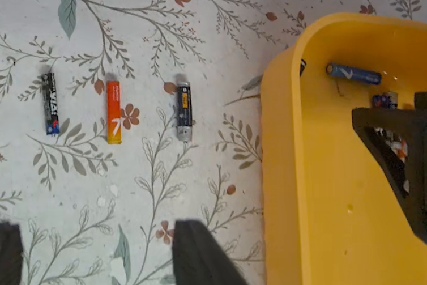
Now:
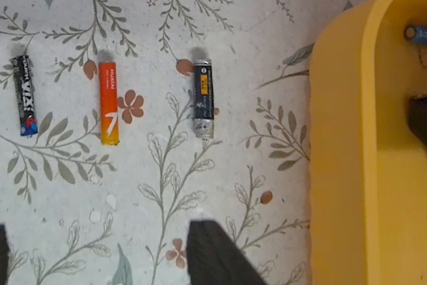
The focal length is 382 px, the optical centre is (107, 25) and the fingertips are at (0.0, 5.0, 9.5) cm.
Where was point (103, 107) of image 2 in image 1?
[109, 115]
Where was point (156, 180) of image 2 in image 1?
[148, 174]
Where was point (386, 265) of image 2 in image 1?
[319, 243]
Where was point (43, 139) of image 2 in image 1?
[62, 139]
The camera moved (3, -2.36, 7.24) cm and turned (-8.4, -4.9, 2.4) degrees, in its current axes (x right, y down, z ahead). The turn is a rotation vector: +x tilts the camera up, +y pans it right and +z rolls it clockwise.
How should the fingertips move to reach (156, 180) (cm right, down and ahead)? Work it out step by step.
In image 1: (148, 174)
Lens distortion: small
With the camera's turn undone = (148, 174) rotated by (8.4, 4.9, -2.4) degrees = (184, 112)
Disparity in y = 112 - 180 = -68 px
Pixels from centre = 112 - 25 = 87 px
Depth = (focal length * move down - pixels from centre * move ahead) / disparity = (382 * (-2.36) - 87 * 7.24) / (-68) = (-901.52 - 629.88) / (-68) = -1531.4 / (-68) = 22.5 cm
Right of the camera: about 2.9 cm
Down from the camera: about 8.6 cm
Offset = (right, down, depth) - fingertips = (2.9, 8.6, 22.5) - (0.0, 5.0, 9.5) = (2.9, 3.6, 13.0) cm
Is that point where the fingertips would close? no
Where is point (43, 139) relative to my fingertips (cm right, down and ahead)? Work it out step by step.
In image 1: (62, 139)
Lens distortion: small
With the camera's turn undone = (62, 139) rotated by (8.4, 4.9, -2.4) degrees = (99, 81)
Disparity in y = 81 - 139 = -58 px
Pixels from centre = 81 - 25 = 56 px
Depth = (focal length * move down - pixels from centre * move ahead) / disparity = (382 * (-2.36) - 56 * 7.24) / (-58) = (-901.52 - 405.44) / (-58) = -1306.96 / (-58) = 22.5 cm
Right of the camera: about -3.8 cm
Down from the camera: about 6.3 cm
Offset = (right, down, depth) - fingertips = (-3.8, 6.3, 22.5) - (0.0, 5.0, 9.5) = (-3.8, 1.3, 13.0) cm
Is that point where the fingertips would close? no
